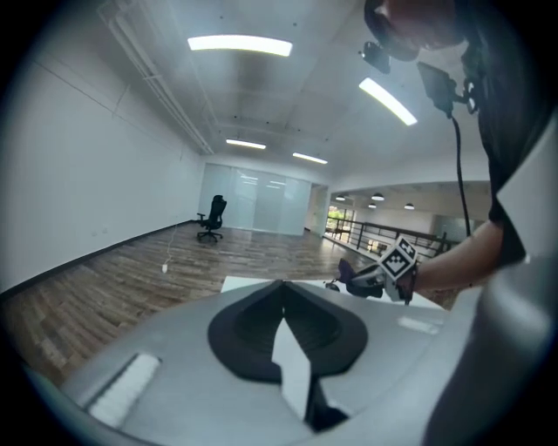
depth reading for pixel (271,262)	7.8 ft
depth reading for pixel (393,291)	0.8 ft
depth reading for pixel (210,229)	9.5 ft
